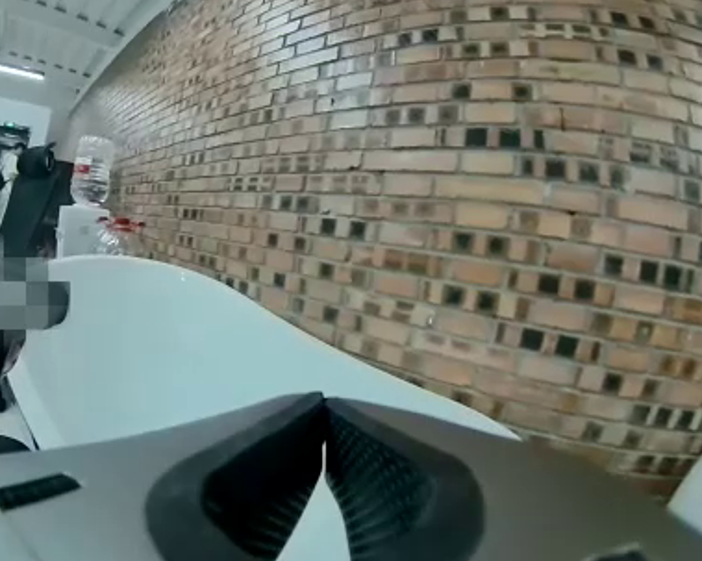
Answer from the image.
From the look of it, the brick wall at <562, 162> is 47.6 centimeters from the camera.
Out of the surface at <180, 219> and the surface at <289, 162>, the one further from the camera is the surface at <180, 219>.
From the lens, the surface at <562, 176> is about 48.0 centimeters away.
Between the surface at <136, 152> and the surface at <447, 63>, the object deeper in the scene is the surface at <136, 152>.
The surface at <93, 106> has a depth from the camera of 192.7 centimeters.
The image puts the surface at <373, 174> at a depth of 65.9 centimeters.
